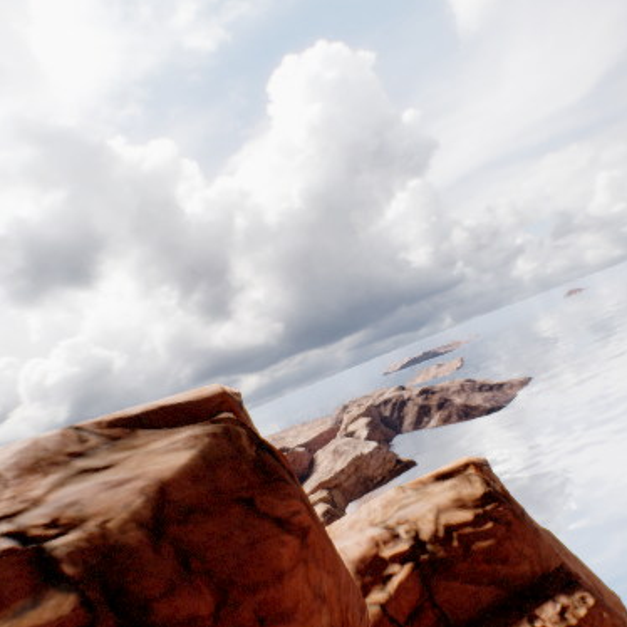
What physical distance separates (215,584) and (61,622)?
203cm

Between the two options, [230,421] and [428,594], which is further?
[428,594]

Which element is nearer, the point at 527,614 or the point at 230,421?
the point at 230,421

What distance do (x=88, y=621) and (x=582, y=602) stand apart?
807 inches

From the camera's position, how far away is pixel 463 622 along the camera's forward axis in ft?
65.5

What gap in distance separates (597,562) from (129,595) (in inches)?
2072

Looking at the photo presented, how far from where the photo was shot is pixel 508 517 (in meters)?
23.0

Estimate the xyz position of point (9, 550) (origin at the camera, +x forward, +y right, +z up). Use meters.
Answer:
(7.06, -3.88, -3.12)

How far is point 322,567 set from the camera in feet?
29.5

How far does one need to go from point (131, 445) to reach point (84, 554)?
10.1 ft

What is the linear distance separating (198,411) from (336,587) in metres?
4.53

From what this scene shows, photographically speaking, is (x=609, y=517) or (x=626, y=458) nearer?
(x=609, y=517)

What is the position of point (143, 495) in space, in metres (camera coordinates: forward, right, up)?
(8.46, -2.63, -2.93)

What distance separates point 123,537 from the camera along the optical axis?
7.57 meters

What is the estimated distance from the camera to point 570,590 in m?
20.2

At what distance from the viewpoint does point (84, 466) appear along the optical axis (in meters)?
9.30

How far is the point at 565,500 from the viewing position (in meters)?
60.7

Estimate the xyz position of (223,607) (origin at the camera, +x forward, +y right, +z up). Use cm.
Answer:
(727, -123, -415)

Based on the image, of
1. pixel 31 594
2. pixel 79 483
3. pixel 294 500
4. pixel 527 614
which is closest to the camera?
pixel 31 594

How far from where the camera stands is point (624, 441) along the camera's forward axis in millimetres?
70536

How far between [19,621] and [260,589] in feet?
10.3

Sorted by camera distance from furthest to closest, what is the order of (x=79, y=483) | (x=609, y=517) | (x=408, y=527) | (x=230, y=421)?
(x=609, y=517) → (x=408, y=527) → (x=230, y=421) → (x=79, y=483)

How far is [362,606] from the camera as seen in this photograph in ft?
34.8
